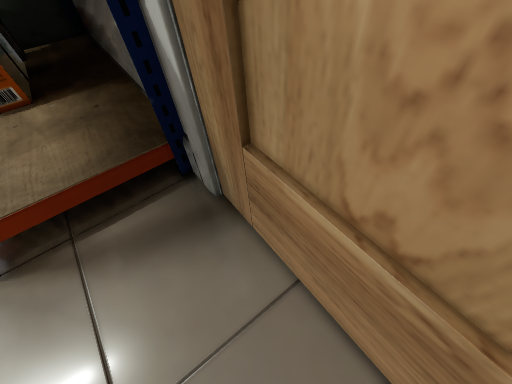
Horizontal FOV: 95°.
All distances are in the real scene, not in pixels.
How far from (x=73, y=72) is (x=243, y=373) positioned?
0.91 m

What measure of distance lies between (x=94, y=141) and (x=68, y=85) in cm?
32.8

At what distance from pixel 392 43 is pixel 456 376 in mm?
242

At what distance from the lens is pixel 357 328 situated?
288 millimetres

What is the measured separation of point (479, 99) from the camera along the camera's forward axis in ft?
0.33

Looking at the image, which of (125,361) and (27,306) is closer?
(125,361)

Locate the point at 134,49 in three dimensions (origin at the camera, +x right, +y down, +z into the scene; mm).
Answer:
(-178, -209, 346)

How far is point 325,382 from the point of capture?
30.0 centimetres

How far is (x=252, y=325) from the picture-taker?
13.60 inches

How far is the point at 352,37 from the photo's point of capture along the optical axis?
13.0 cm

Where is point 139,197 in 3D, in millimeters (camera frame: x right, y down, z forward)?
(-256, 12, 517)

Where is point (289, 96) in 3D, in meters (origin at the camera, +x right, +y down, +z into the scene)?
(0.028, -0.079, 0.196)

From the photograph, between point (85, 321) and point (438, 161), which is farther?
point (85, 321)

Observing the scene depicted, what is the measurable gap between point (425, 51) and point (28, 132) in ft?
2.37

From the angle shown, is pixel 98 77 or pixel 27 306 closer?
pixel 27 306

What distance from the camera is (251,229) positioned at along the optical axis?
1.471 ft

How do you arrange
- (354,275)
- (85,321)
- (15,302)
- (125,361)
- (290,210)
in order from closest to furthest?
(354,275) → (290,210) → (125,361) → (85,321) → (15,302)

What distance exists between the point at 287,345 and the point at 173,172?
1.389 ft

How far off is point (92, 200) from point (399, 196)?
1.911 feet

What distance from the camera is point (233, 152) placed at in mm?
326

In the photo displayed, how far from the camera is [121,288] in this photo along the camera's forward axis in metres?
0.39

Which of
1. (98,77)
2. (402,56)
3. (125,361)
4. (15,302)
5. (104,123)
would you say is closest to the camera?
(402,56)

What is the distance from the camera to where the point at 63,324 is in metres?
0.36
